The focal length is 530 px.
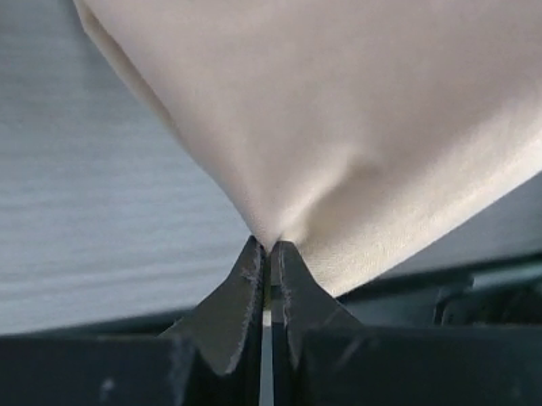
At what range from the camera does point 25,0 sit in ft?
0.837

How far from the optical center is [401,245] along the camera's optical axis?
0.571 ft

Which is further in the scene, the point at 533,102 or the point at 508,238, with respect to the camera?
the point at 508,238

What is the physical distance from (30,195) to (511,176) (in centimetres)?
23.2

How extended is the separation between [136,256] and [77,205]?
4.7 centimetres

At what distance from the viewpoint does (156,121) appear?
0.986 ft

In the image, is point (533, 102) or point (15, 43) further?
point (15, 43)

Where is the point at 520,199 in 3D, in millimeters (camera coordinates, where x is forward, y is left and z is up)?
(467, -222, 3)

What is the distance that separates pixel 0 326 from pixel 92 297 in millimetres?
50

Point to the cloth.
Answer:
[390, 65]

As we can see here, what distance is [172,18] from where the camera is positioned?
9.29 inches

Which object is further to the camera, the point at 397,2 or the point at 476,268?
the point at 476,268

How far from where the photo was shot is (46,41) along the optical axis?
0.867ft

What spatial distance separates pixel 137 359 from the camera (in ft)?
0.111

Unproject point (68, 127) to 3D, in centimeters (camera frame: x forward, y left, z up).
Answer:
(28.0, 10.6, 4.0)

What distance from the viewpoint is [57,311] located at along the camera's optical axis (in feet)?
0.999

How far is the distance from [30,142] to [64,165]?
0.020 m

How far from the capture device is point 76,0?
0.849 ft
